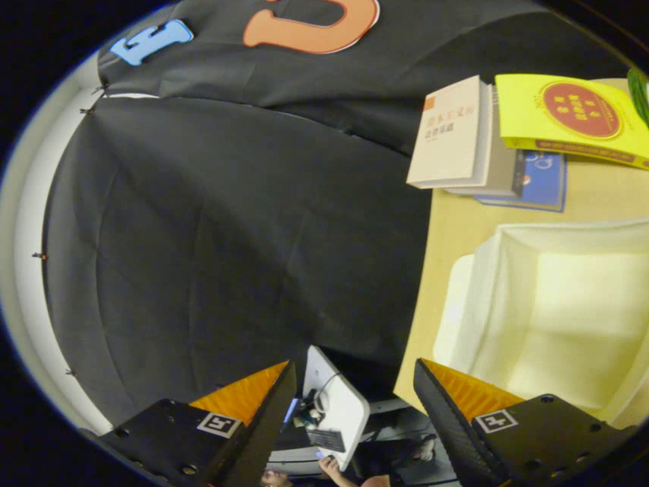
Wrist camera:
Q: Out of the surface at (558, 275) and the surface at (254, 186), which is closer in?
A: the surface at (558, 275)
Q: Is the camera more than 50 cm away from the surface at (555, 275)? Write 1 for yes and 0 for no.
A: 0
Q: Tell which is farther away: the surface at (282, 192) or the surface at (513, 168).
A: the surface at (282, 192)
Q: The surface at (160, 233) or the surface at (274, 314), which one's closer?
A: the surface at (160, 233)
